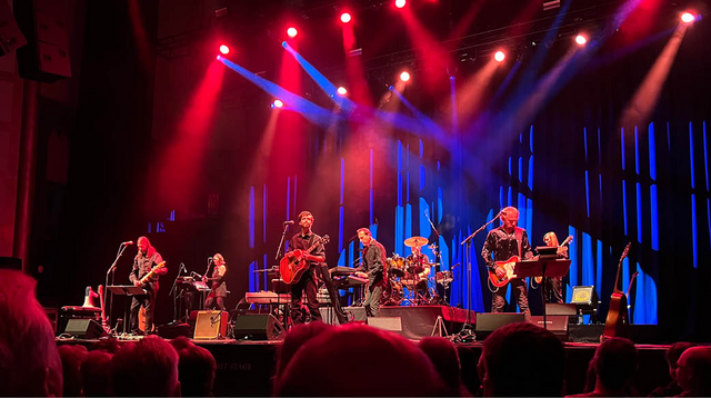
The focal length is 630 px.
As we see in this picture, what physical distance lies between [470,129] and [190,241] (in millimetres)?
7598

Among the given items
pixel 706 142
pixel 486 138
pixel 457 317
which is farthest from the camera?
pixel 486 138

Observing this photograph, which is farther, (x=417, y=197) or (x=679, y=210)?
(x=417, y=197)

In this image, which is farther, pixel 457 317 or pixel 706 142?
pixel 706 142

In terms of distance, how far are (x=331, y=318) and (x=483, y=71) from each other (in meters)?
6.81

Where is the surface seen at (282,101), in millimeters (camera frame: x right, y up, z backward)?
(-1908, 2549, -16453)

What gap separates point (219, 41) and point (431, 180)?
595 centimetres

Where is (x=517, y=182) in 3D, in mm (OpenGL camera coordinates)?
(3630, 362, -14094)

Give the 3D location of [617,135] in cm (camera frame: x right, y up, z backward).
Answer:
(539, 132, -1293)

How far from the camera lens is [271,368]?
667 cm

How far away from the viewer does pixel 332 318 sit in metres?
11.8

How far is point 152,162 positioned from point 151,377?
14077mm

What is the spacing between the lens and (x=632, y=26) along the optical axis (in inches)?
484

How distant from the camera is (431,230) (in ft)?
49.2

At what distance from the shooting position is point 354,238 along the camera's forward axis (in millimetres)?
15898

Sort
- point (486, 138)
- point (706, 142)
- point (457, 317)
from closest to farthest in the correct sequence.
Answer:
point (457, 317) → point (706, 142) → point (486, 138)

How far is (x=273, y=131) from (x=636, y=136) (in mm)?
8865

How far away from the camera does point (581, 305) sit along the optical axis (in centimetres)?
1012

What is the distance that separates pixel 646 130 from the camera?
41.2 ft

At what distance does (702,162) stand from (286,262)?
821 cm

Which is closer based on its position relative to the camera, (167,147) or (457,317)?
(457,317)

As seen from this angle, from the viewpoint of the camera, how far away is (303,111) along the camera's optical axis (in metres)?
16.6

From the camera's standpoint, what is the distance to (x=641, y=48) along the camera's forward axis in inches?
499
